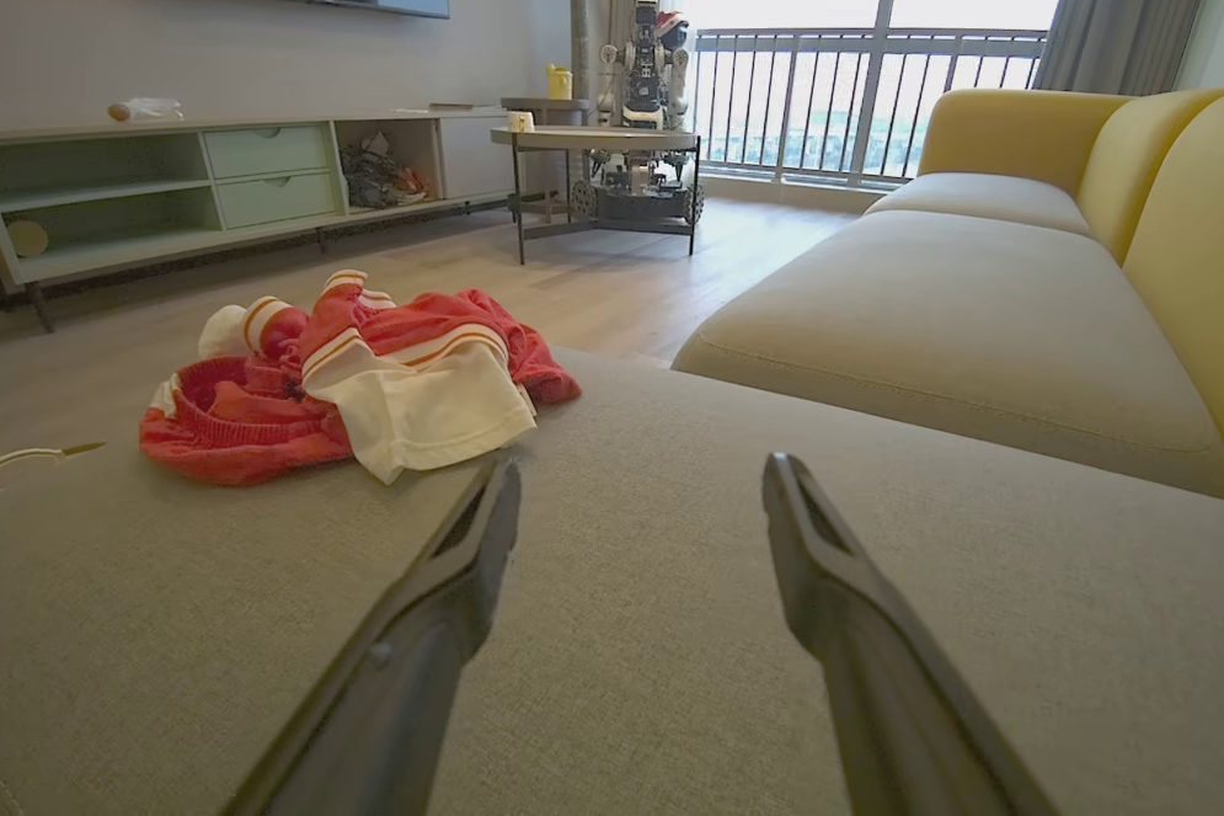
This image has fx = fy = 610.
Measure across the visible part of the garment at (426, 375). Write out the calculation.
Physical span: about 27.1 cm
Edges: (172, 378), (567, 374)
Span in pixels = sqrt((567 - 172)^2 + (378 - 374)^2) = 395 px
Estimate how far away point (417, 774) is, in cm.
6.8
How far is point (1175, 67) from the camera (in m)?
2.598
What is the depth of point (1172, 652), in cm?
25.0
